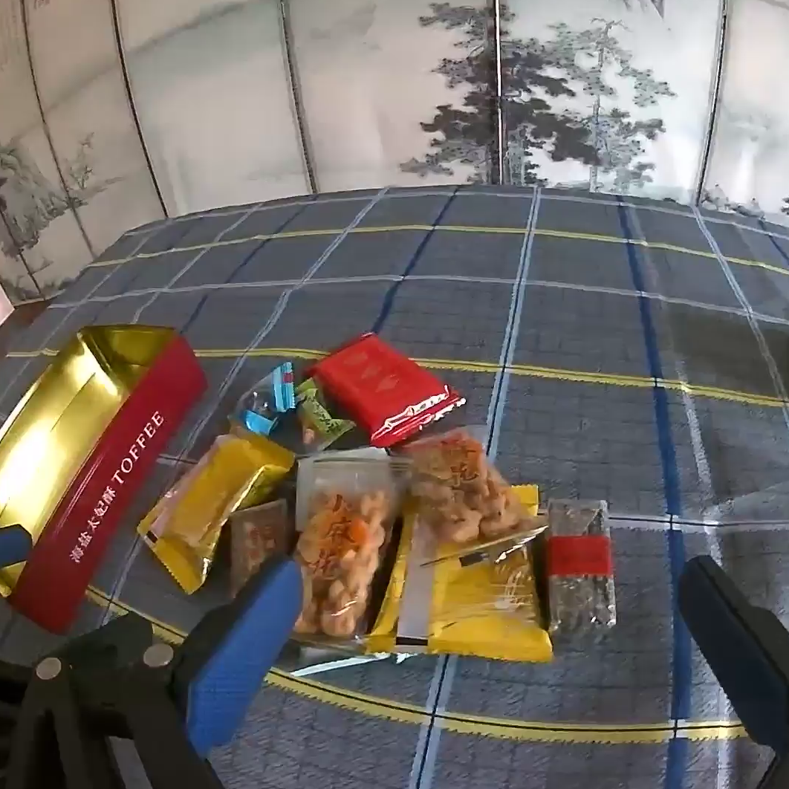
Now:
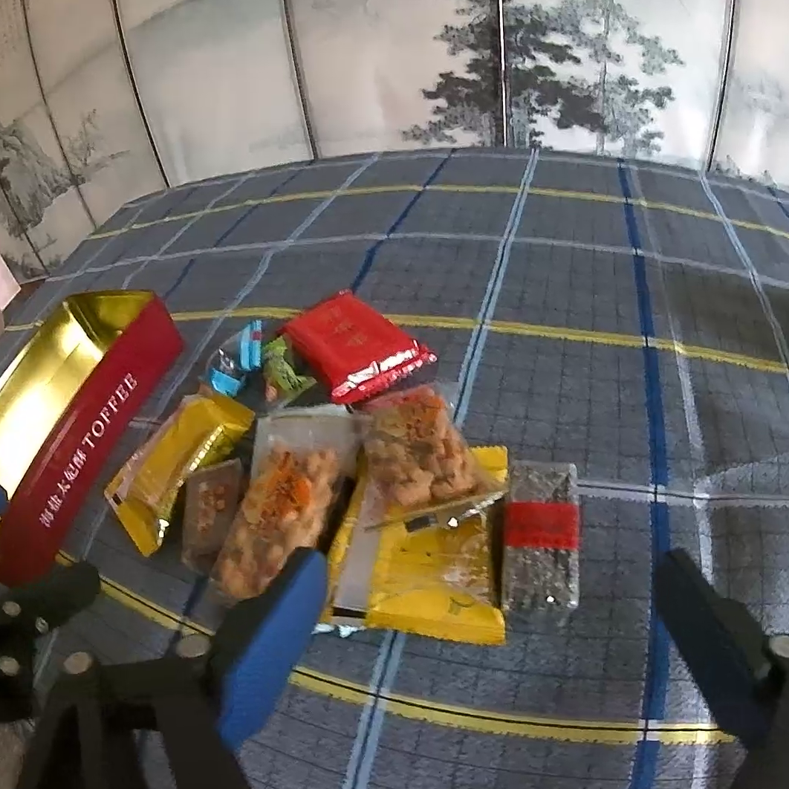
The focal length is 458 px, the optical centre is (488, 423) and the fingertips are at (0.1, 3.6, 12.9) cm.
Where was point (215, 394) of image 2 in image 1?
[249, 434]
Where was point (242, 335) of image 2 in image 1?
[274, 377]
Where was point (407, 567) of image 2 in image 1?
[461, 597]
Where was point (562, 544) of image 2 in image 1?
[600, 571]
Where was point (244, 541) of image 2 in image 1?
[304, 580]
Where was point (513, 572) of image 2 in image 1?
[560, 598]
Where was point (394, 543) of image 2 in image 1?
[448, 577]
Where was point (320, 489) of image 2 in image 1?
[374, 529]
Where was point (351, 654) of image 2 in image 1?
[406, 678]
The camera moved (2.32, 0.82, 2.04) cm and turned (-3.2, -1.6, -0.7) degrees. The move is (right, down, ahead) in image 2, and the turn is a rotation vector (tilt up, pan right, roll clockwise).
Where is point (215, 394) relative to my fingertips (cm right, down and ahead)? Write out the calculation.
In image 1: (249, 434)
Lens distortion: too large to triangulate
Depth ≈ 22.9 cm
Right of the camera ≈ -15.7 cm
Down from the camera ≈ -1.6 cm
Offset = (right, down, depth) − fingertips = (-15.7, -1.6, 22.9) − (0.1, 3.6, 12.9) = (-15.8, -5.2, 10.0) cm
If I closed now, would that point be between the fingertips? no
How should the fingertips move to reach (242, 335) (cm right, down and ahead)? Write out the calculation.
In image 1: (274, 377)
Lens distortion: too large to triangulate
Depth ≈ 25.4 cm
Right of the camera ≈ -15.4 cm
Down from the camera ≈ -5.5 cm
Offset = (right, down, depth) − fingertips = (-15.4, -5.5, 25.4) − (0.1, 3.6, 12.9) = (-15.5, -9.1, 12.5) cm
If I closed now, would that point be between the fingertips? no
